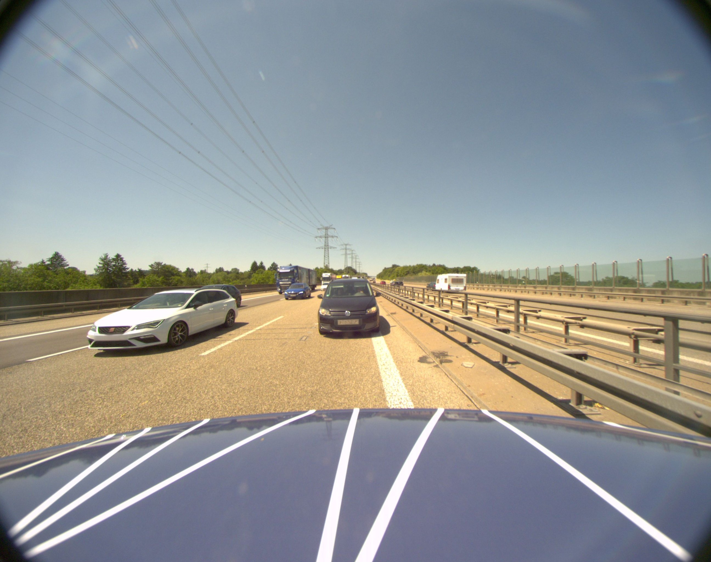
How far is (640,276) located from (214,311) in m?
31.4

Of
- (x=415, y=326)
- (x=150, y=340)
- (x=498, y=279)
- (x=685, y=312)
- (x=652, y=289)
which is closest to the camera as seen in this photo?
(x=150, y=340)

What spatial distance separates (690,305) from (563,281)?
1165 cm

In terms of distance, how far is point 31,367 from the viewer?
5.50 m

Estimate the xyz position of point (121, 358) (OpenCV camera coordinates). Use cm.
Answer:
(-554, 175, 588)

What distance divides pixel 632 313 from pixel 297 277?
31617 millimetres

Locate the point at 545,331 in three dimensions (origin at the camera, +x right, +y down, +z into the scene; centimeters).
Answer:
(587, 150, 778)

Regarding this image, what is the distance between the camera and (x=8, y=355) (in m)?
6.47

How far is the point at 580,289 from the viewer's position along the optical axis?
26701 mm

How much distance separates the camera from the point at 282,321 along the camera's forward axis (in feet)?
35.4

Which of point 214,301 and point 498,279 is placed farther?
point 498,279

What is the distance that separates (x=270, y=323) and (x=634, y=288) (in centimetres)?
2980

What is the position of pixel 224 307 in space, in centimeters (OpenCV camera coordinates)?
(-457, 81, 863)

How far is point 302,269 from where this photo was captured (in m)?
38.3

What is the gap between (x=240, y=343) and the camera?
7.08 m

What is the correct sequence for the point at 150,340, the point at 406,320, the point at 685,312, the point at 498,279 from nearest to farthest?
the point at 150,340 → the point at 406,320 → the point at 685,312 → the point at 498,279

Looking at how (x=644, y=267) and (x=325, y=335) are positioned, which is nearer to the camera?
(x=325, y=335)

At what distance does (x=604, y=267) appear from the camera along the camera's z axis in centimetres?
2453

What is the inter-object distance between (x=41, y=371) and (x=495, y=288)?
4899cm

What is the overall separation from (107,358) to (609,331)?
10815mm

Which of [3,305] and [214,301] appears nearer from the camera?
[214,301]

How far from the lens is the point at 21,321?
39.0 ft

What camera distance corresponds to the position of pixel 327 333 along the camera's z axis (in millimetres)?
6556
